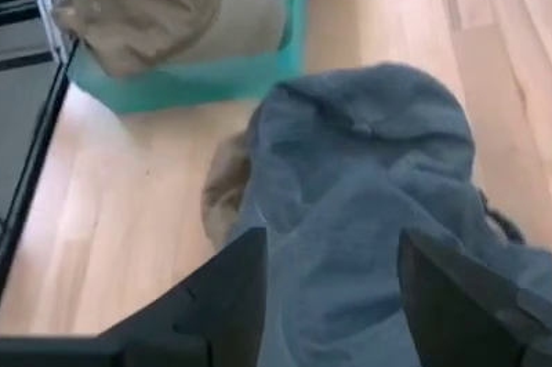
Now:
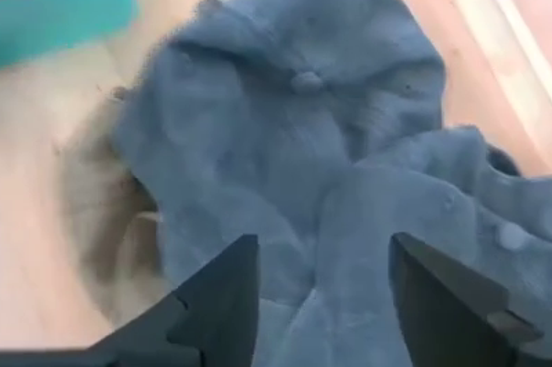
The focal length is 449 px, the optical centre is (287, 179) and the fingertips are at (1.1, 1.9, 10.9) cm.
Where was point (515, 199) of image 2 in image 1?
[511, 260]
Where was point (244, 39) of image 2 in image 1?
[321, 91]
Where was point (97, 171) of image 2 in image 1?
[235, 149]
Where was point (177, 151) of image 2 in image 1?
[263, 148]
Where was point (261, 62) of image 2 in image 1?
[332, 108]
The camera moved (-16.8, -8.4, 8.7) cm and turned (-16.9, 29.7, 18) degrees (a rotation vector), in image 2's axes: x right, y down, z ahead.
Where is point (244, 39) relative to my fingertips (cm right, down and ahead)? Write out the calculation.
Match in image 1: (321, 91)
Lens distortion: small
Corrected for the turn = (321, 91) rotated by (16.9, -29.7, -18) degrees = (1, -48)
Parallax in x = 1 - 244 = -243 px
Pixels from centre = 1 - 287 = -286 px
Depth = (focal length * move right - pixels from centre * move ahead) / parallax = (449 * (-16.8) - (-286) * 8.7) / (-243) = (-7543.2 - (-2488.2)) / (-243) = -5055 / (-243) = 20.8 cm
Right of the camera = (x - centre x) * depth / focal length = (244 - 287) * 20.8 / 449 = -2.0 cm
Down from the camera = (y - centre y) * depth / focal length = (39 - 179) * 20.8 / 449 = -6.5 cm
From the fingertips = (right, down, depth) - fingertips = (-2.0, -6.5, 20.8) - (1.1, 1.9, 10.9) = (-3.1, -8.4, 9.9) cm
Is that point where the fingertips would close? no
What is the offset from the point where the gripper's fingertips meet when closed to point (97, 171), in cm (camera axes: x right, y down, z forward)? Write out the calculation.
Match in image 1: (235, 149)
Lens distortion: small
Corrected for the turn = (235, 149) rotated by (16.9, -29.7, -18) degrees = (-90, 52)
Parallax in x = -90 - 97 = -187 px
Pixels from centre = -90 - 287 = -377 px
Depth = (focal length * move right - pixels from centre * move ahead) / parallax = (449 * (-16.8) - (-377) * 8.7) / (-187) = (-7543.2 - (-3279.9)) / (-187) = -4263.3 / (-187) = 22.8 cm
Right of the camera = (x - centre x) * depth / focal length = (97 - 287) * 22.8 / 449 = -9.6 cm
Down from the camera = (y - centre y) * depth / focal length = (171 - 179) * 22.8 / 449 = -0.4 cm
From the fingertips = (right, down, depth) - fingertips = (-9.6, -0.4, 22.8) - (1.1, 1.9, 10.9) = (-10.7, -2.3, 11.9) cm
Is that point where the fingertips would close? no
